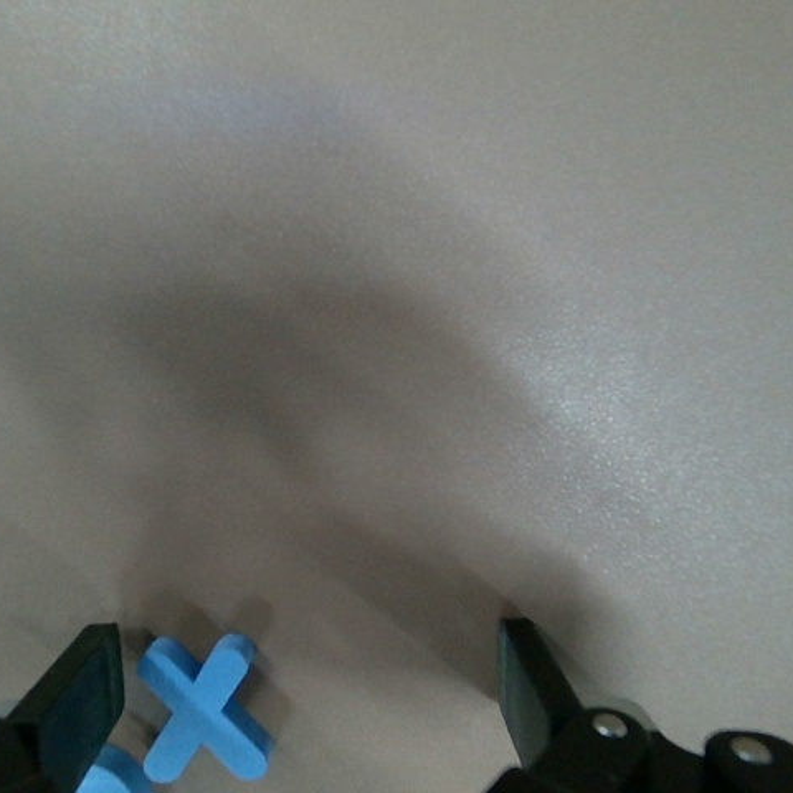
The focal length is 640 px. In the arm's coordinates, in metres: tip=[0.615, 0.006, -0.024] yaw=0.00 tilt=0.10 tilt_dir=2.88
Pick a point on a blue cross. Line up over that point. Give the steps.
Blue cross: pixel (204, 711)
Going straight down, the gripper lands at: (309, 631)
Error right in the image ≈ -0.020 m
Error up in the image ≈ -0.007 m
Image right, in the arm's axes = (cos(yaw), sin(yaw)) = (cos(0.00), sin(0.00)) = (1.000, 0.000)
Image up, in the arm's axes = (-sin(yaw), cos(yaw)) = (0.000, 1.000)
Move = error right * image right + error up * image up = -0.020 * (1.000, 0.000) + (-0.007) * (0.000, 1.000) = (-0.020, -0.007) m
New position = tip + move = (0.615, 0.006) + (-0.020, -0.007) = (0.595, -0.001) m
Distance to move = sqrt((-0.020)^2 + (-0.007)^2) = 0.021 m
Lined up before the move (within 0.02 m)? 0.021 >= 0.02, so no
